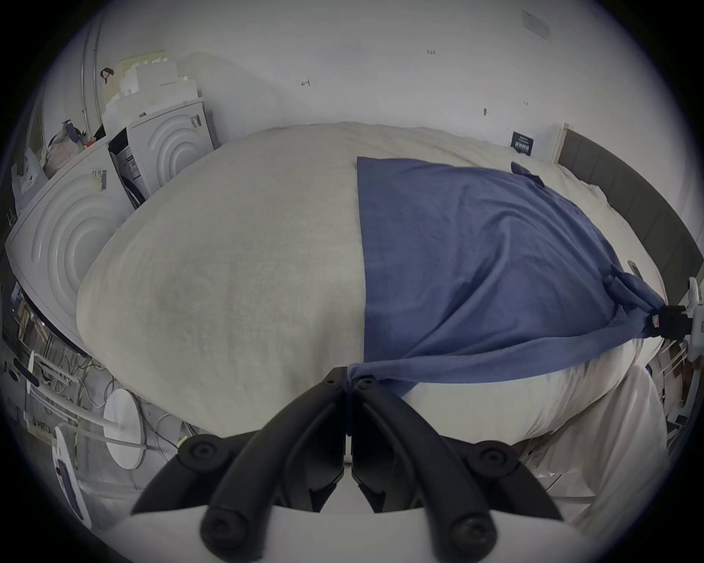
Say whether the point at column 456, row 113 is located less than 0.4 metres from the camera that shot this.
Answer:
No.
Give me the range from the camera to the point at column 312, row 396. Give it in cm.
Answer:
7.8 centimetres or so.
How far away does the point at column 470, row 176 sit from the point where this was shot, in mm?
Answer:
About 355 millimetres.
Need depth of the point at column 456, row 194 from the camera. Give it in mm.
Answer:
Its depth is about 301 millimetres.
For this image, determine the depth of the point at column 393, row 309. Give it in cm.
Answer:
18.0 centimetres.
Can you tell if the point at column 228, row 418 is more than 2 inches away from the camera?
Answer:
Yes.
